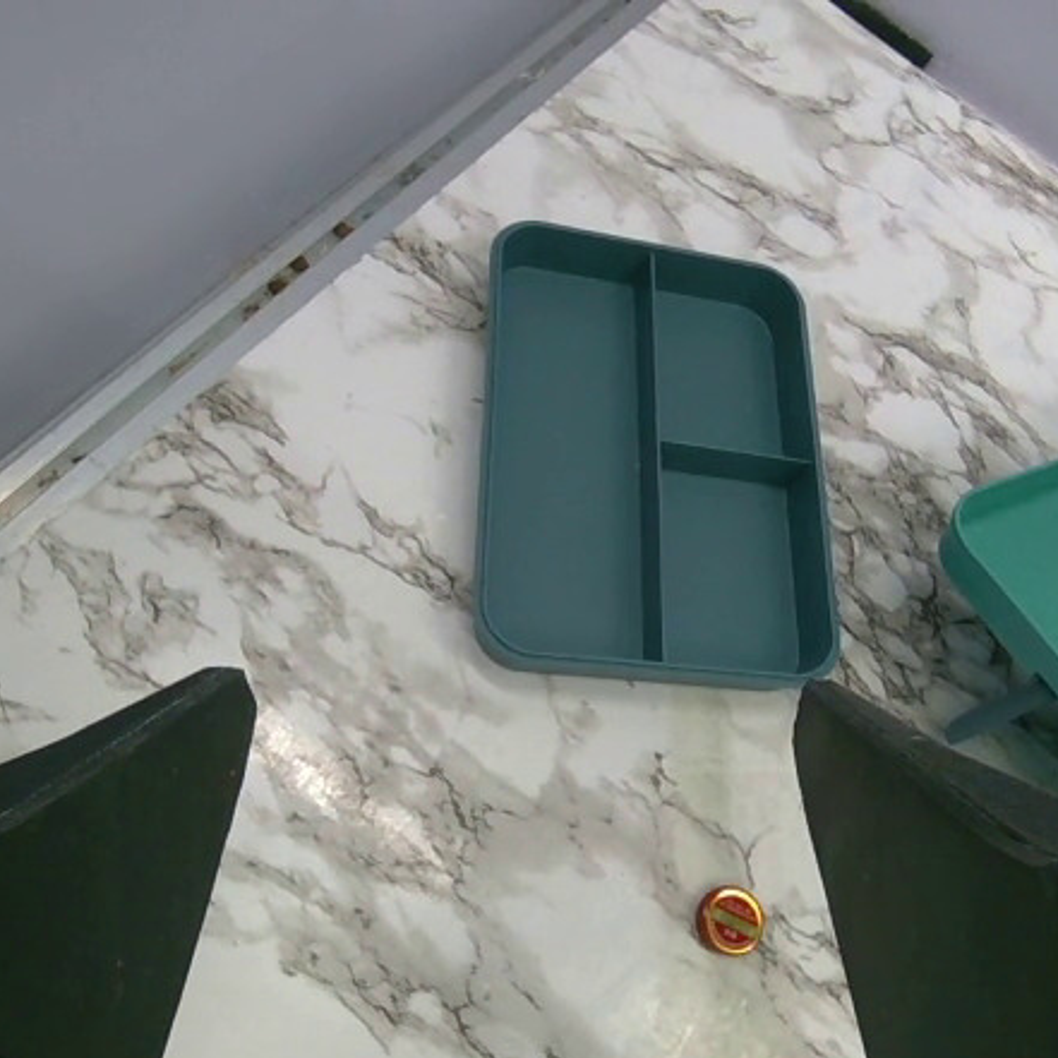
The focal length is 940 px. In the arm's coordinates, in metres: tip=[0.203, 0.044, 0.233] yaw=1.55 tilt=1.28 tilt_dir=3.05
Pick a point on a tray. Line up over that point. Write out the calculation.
Tray: at (651, 509)
Where the gripper would land: (390, 863)
Error right in the image ≈ 0.105 m
Error up in the image ≈ 0.153 m
Image right, in the arm's axes = (cos(yaw), sin(yaw)) = (cos(1.55), sin(1.55)) = (0.021, 1.000)
Image up, in the arm's axes = (-sin(yaw), cos(yaw)) = (-1.000, 0.021)
Move = error right · image right + error up · image up = 0.105 · (0.021, 1.000) + 0.153 · (-1.000, 0.021) = (-0.151, 0.108) m
Goal = tip + move = (0.203, 0.044) + (-0.151, 0.108) = (0.052, 0.152) m
Length of the move = √((-0.151)² + 0.108²) = 0.186 m
Lined up before the move (within 0.02 m)? 0.186 ≥ 0.02, so no
